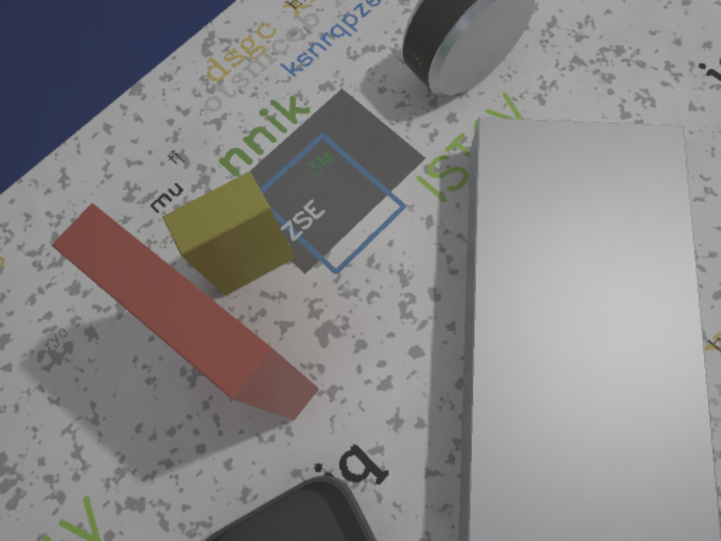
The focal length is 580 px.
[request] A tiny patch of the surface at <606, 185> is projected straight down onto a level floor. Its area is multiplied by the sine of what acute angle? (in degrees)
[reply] 90
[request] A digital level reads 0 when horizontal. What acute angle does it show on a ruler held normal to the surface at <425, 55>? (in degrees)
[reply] 17
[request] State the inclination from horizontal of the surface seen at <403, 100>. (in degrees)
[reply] 0
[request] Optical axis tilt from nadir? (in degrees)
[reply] 18
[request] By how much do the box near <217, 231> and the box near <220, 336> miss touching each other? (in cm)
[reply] 0.8
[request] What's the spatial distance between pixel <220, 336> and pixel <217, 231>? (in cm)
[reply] 9.1
